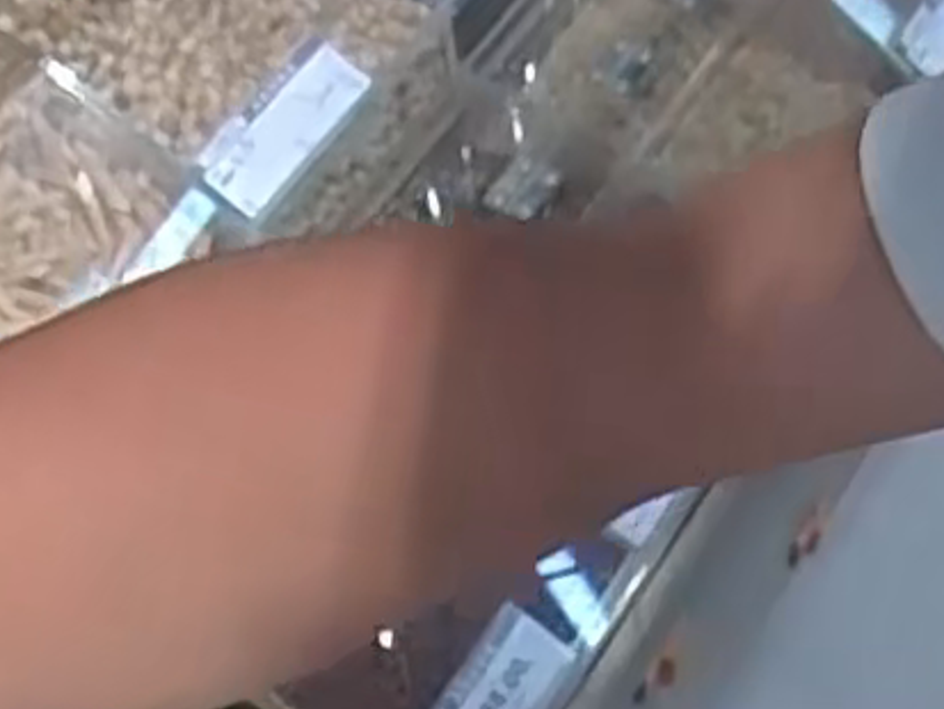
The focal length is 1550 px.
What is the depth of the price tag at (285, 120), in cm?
75.5
